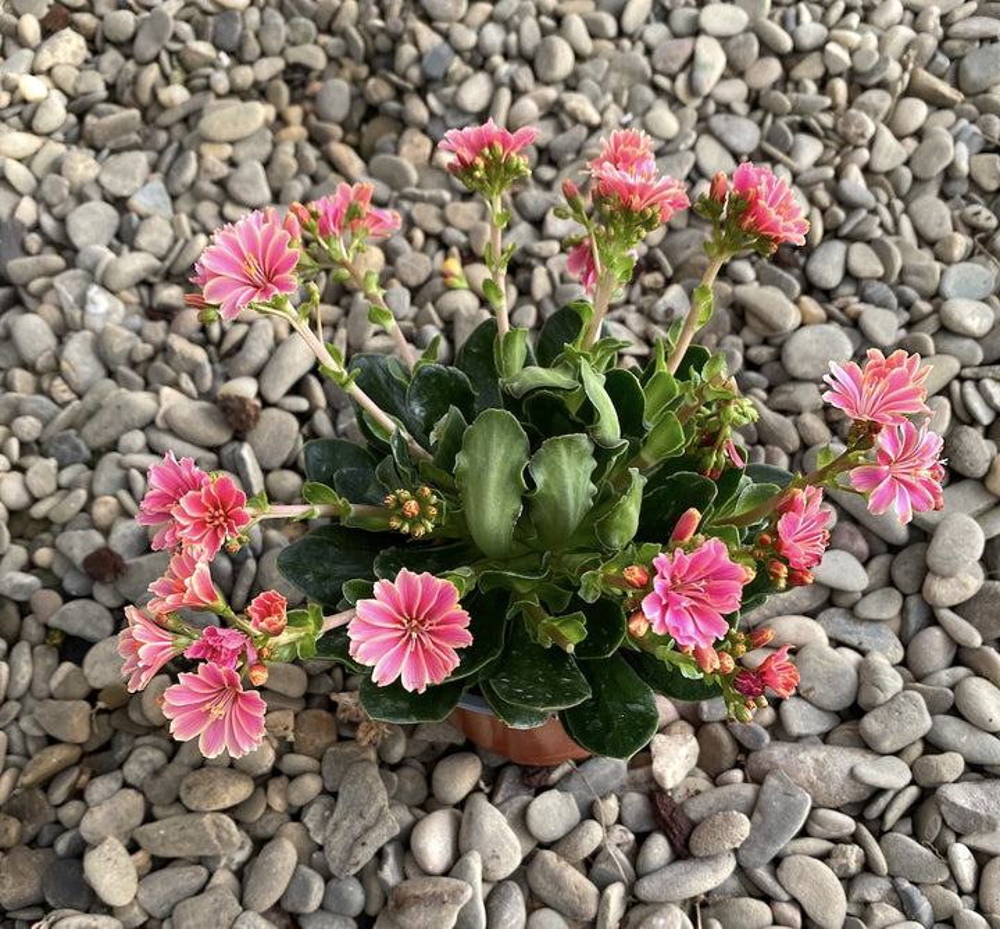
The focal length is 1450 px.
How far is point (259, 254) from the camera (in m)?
0.479
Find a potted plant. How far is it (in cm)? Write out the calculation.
Position in the image: (521, 483)
Endpoints: (132, 611), (921, 378)
Size in pixels = sqrt((921 - 132)**2 + (611 - 378)**2) = 823 px
Physical size ~ 28.9 cm
Depth = focal length * physical size / size in pixels = 1450 * 28.9 / 823 = 50.9 cm
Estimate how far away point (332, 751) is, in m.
0.624
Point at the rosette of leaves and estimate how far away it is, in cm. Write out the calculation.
Position in the image: (532, 520)
Endpoints: (315, 599), (778, 470)
Size in pixels = sqrt((778 - 315)**2 + (599 - 470)**2) = 481 px
Physical size ~ 17.5 cm
Depth = focal length * physical size / size in pixels = 1450 * 17.5 / 481 = 52.8 cm
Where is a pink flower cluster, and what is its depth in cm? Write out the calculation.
Position in the image: (190, 586)
Endpoints: (182, 458), (215, 753)
Size in pixels = sqrt((215 - 182)**2 + (753 - 458)**2) = 297 px
Physical size ~ 9.4 cm
Depth = focal length * physical size / size in pixels = 1450 * 9.4 / 297 = 45.9 cm
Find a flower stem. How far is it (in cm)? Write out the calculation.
Position in the image: (350, 385)
Endpoints: (288, 315), (420, 457)
Size in pixels = sqrt((420 - 288)**2 + (457 - 315)**2) = 194 px
Physical size ~ 7.0 cm
Depth = focal length * physical size / size in pixels = 1450 * 7.0 / 194 = 52.3 cm
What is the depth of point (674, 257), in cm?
76.2
